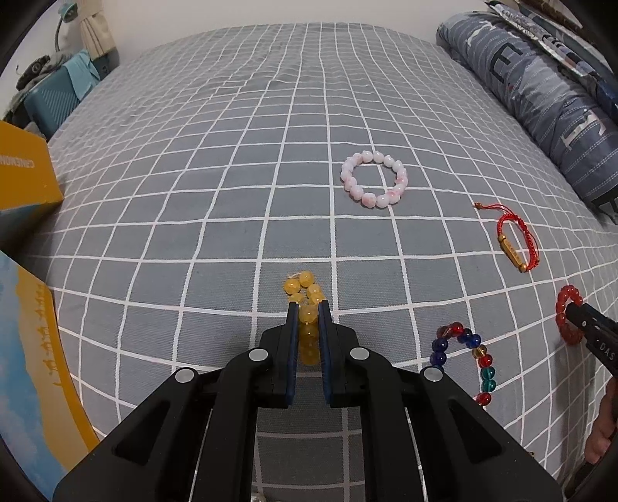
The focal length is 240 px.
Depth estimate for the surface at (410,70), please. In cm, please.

around 44.8 centimetres

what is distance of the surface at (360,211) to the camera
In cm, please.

around 18.3 centimetres

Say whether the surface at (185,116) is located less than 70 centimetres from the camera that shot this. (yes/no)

yes

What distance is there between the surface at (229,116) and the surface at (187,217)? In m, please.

around 0.188 metres

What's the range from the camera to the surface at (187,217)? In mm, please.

around 177 millimetres

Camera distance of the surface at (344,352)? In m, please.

around 0.077 metres

